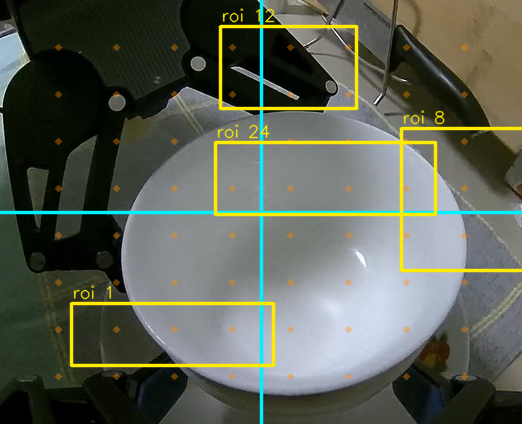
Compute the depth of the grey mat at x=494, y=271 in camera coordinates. About 25.1 cm.
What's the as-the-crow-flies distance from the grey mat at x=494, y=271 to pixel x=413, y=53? Around 20.0 cm, point to point.
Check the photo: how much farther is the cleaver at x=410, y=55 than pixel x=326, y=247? Looks like 16.2 cm.
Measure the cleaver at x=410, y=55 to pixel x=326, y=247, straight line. About 25.1 cm apart.
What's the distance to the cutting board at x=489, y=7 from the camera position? I'd say 26.3 cm.
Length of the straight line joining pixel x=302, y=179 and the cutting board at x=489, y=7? They're about 26.9 cm apart.
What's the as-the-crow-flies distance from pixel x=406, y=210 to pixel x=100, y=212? approx 11.6 cm
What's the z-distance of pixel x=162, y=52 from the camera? Approximately 15.6 cm.
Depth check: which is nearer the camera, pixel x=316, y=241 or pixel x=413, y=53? Pixel x=316, y=241 is nearer the lens.
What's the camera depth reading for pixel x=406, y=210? Somewhere near 13.4 cm.
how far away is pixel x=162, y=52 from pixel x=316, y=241 Roughly 10.4 cm in a straight line.
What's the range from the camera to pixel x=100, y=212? 14.7 cm from the camera.
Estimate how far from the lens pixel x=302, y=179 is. It's about 14.9 cm away.
